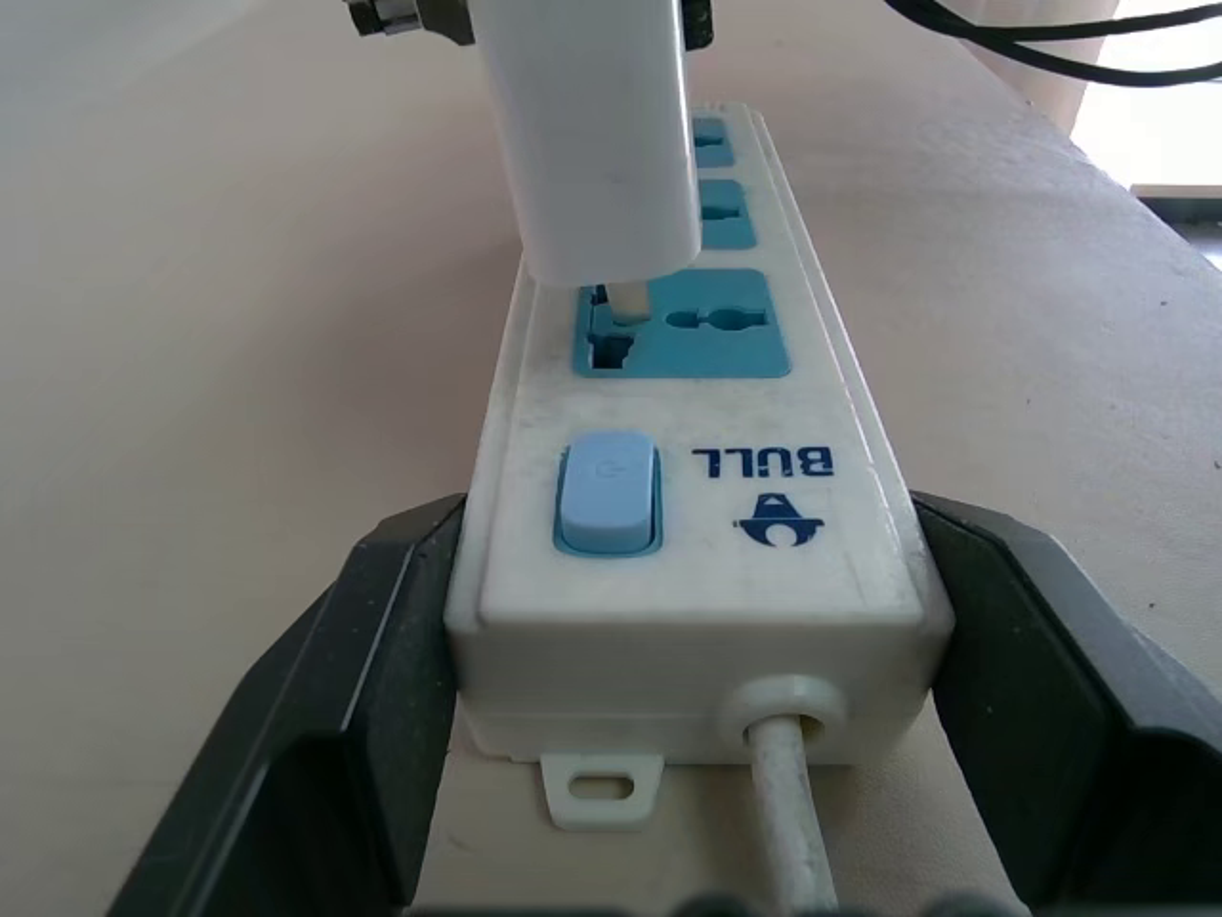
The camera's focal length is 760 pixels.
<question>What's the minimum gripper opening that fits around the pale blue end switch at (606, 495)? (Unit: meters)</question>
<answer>0.01</answer>
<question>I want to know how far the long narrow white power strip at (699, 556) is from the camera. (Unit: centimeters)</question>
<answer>9</answer>
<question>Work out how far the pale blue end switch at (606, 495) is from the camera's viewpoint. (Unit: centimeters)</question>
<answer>9</answer>
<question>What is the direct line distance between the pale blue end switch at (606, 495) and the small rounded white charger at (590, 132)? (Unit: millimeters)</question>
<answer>41</answer>
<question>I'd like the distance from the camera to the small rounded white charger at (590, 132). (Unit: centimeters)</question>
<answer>8</answer>
